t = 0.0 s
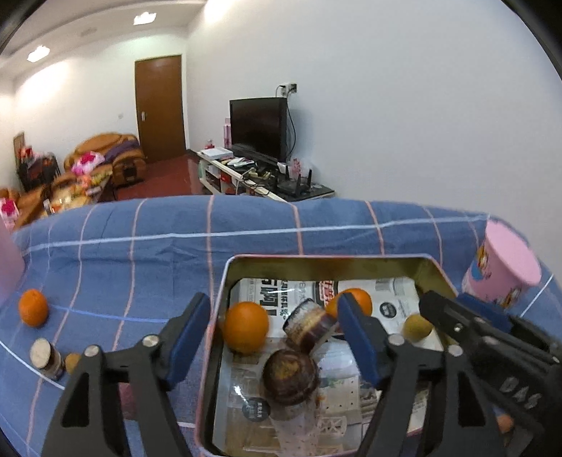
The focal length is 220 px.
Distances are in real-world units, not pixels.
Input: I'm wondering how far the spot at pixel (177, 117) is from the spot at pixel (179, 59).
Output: 1.19m
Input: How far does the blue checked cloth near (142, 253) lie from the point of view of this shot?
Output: 0.20m
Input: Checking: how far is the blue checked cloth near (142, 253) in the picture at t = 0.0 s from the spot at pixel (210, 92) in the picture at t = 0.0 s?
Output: 2.98m
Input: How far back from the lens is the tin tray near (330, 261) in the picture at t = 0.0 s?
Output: 0.19m
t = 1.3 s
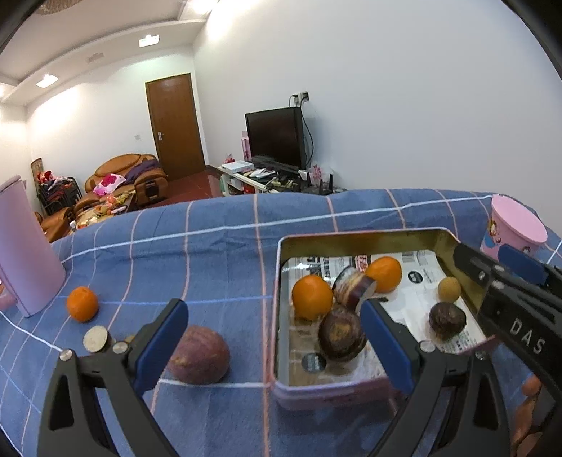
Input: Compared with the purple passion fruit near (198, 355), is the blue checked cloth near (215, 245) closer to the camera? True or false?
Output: False
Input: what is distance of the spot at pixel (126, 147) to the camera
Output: 3.03m
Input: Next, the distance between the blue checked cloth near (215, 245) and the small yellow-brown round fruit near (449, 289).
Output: 0.26m
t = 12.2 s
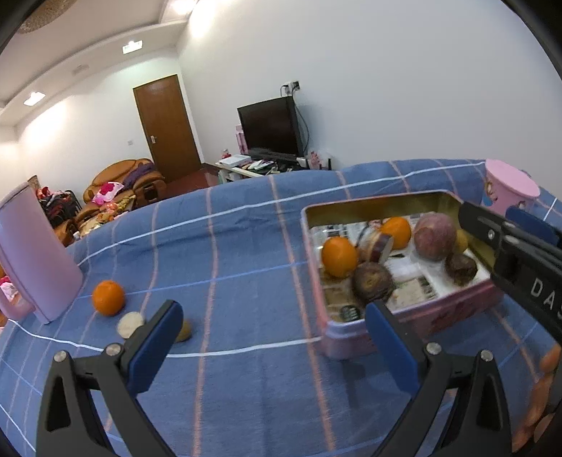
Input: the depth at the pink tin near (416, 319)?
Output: 0.11m
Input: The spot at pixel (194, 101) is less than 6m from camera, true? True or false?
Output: True
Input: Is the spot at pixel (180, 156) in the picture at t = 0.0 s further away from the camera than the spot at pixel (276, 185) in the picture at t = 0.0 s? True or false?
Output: True
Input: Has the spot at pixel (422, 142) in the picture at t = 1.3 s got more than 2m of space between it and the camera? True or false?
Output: False
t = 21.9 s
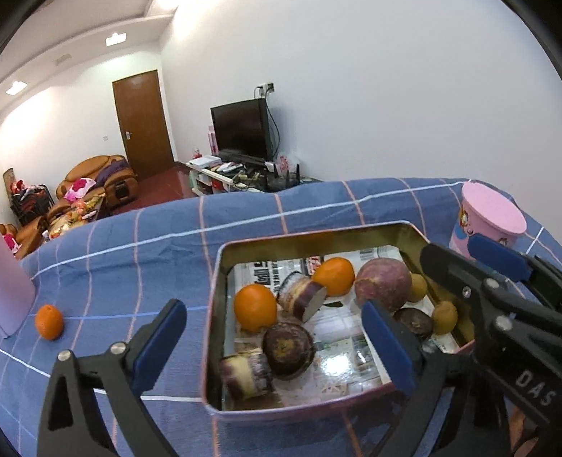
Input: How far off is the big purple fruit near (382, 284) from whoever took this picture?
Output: 0.15m
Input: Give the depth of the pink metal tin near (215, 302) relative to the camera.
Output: 0.15m
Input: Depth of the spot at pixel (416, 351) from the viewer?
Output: 0.06m
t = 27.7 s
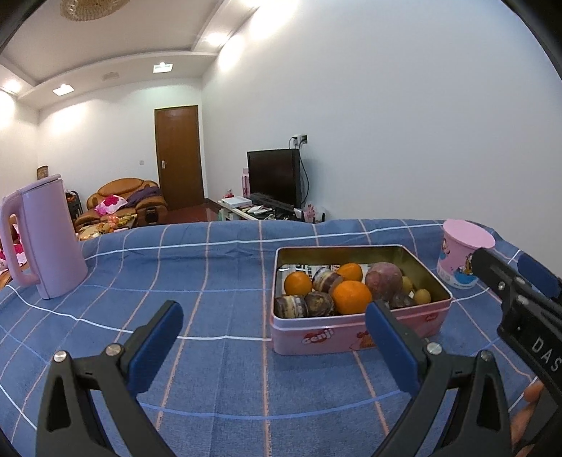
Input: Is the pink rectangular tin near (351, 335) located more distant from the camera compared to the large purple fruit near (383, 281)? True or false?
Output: False
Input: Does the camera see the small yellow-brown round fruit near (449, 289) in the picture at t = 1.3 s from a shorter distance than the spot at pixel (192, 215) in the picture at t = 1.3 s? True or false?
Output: True
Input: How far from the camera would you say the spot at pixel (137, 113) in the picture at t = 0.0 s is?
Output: 2.88m
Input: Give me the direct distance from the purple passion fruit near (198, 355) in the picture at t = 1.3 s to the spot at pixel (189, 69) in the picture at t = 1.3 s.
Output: 4.66m
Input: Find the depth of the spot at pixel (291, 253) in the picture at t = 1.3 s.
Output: 0.23m
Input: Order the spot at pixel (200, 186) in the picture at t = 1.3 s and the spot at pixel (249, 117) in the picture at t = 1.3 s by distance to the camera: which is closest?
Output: The spot at pixel (249, 117) in the picture at t = 1.3 s
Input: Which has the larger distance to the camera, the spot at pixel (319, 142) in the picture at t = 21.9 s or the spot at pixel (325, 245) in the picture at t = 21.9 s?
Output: The spot at pixel (319, 142) in the picture at t = 21.9 s
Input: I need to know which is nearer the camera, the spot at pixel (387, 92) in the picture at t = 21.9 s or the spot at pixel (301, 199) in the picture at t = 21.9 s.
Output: The spot at pixel (301, 199) in the picture at t = 21.9 s
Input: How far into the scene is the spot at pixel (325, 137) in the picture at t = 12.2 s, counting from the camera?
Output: 1.39m
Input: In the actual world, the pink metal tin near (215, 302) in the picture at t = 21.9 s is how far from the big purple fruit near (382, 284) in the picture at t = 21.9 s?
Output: 0.12m
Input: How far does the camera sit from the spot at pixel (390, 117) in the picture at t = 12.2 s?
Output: 0.94m
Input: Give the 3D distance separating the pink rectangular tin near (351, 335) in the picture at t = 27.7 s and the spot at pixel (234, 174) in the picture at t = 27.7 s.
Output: 2.92m
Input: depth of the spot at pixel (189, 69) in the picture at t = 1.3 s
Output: 3.14m
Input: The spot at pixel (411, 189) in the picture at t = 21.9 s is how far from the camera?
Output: 0.26m
